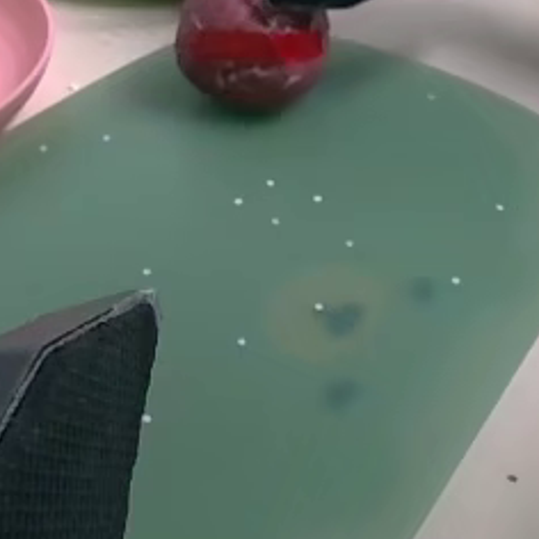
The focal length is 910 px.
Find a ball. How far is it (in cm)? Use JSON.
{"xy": [250, 42], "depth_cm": 33.1}
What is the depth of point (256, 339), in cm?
27.2
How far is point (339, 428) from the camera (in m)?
0.25
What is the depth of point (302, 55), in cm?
34.3
